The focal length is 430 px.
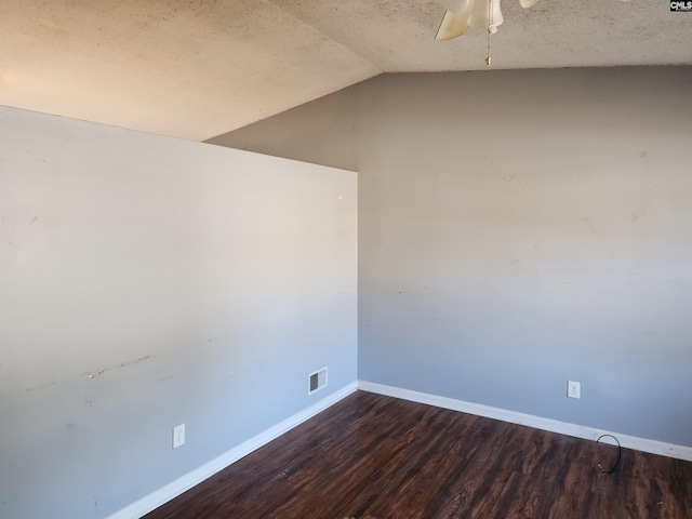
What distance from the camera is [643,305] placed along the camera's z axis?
2.88 metres

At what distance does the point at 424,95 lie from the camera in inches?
141

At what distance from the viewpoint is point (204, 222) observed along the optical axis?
2.50 metres

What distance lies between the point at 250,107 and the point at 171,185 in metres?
2.06

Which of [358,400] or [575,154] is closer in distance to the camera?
[575,154]

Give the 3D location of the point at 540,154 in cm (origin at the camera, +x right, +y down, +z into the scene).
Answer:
(142, -77, 314)

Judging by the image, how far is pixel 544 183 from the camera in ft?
10.3

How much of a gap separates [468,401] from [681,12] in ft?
9.27

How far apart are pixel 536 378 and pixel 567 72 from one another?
222 centimetres

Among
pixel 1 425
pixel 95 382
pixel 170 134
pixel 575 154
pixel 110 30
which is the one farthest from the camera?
pixel 170 134

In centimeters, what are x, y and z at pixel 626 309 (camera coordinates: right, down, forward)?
(191, 34, 292)

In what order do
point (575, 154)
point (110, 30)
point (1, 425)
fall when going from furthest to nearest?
point (575, 154), point (110, 30), point (1, 425)

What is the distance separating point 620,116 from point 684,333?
1488 mm

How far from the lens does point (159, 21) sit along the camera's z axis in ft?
8.01

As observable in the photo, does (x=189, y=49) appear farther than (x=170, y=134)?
No

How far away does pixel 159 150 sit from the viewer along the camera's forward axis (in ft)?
7.32

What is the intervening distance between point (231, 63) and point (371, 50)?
1.02 m

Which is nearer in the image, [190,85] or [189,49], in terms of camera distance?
[189,49]

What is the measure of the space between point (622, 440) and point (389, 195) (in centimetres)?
251

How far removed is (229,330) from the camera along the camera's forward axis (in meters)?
2.69

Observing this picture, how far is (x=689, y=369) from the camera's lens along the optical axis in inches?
109

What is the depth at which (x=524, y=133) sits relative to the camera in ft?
10.5

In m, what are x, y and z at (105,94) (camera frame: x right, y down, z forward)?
(-1.86, -1.28, 3.32)
